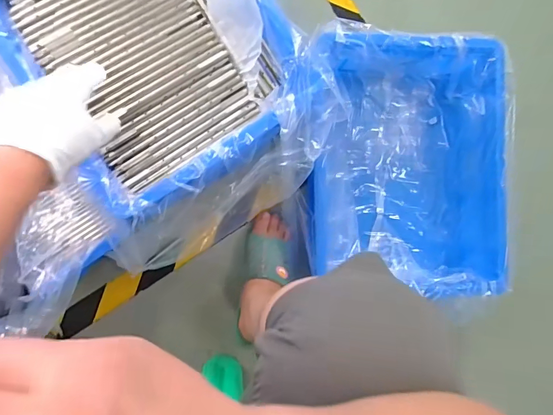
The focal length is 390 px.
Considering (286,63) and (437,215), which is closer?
(286,63)

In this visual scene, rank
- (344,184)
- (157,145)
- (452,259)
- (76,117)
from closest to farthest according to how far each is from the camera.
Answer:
(76,117) → (157,145) → (344,184) → (452,259)

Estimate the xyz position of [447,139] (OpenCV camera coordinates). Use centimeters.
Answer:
(31.4, -12.5, 70.9)

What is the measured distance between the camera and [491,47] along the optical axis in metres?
0.619

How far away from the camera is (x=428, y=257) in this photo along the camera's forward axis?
71.2 cm

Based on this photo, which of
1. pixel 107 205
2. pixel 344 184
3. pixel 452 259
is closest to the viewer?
pixel 107 205

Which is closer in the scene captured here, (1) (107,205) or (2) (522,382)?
(1) (107,205)

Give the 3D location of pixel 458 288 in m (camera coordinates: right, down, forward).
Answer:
(0.277, 0.124, 0.587)

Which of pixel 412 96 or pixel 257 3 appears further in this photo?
pixel 412 96

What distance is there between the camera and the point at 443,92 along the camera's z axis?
0.708 metres

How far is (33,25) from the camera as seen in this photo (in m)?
0.474

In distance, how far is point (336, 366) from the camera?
292 mm

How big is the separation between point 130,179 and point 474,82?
56.5 centimetres

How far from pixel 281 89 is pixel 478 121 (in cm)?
37.7

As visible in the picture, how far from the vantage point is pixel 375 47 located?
0.602 meters

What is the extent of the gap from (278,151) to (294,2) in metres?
0.393

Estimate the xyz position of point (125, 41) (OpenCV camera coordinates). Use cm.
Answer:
(-19.1, -21.1, 48.9)

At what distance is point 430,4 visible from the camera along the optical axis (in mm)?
733

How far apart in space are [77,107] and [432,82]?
2.017 ft

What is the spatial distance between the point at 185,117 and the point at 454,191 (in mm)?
496

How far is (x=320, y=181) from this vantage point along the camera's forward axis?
0.590m

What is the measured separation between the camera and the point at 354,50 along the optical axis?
605 mm

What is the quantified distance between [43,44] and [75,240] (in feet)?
0.815
